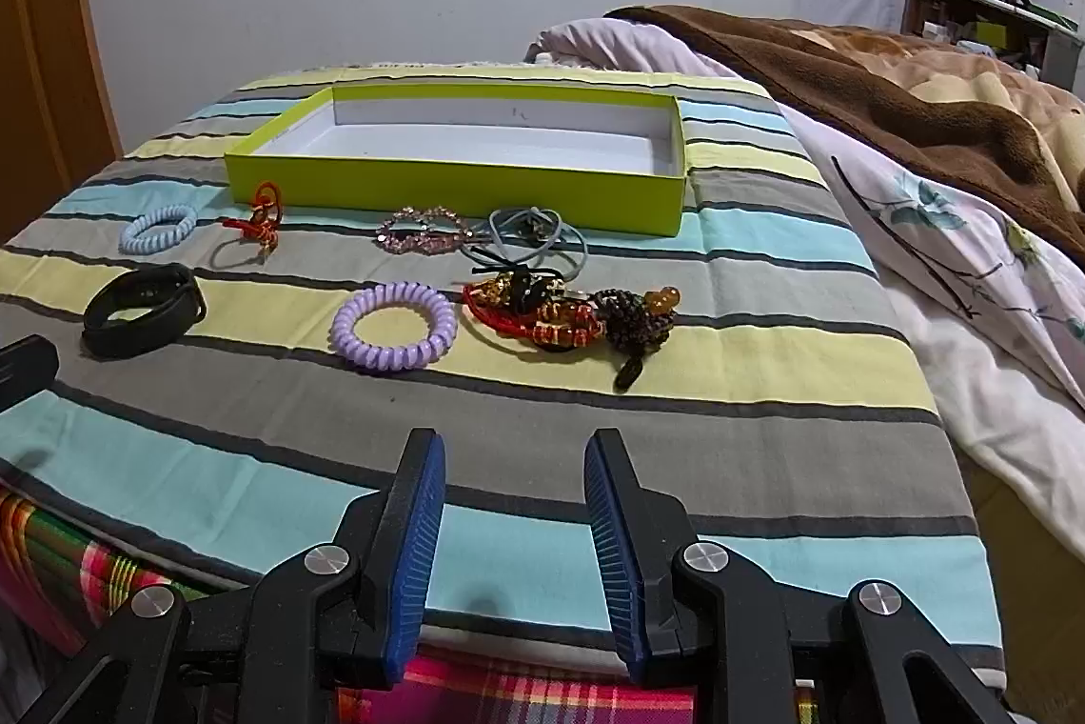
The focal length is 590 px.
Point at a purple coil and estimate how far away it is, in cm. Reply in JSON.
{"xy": [384, 359], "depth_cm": 21.9}
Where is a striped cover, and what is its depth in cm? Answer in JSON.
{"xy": [215, 453], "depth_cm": 18.4}
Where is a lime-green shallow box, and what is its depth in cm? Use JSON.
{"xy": [585, 152], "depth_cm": 38.7}
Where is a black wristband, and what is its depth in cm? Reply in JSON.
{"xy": [114, 337], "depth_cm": 22.6}
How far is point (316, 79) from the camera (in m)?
0.595
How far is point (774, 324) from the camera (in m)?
0.235
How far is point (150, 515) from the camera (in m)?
0.160
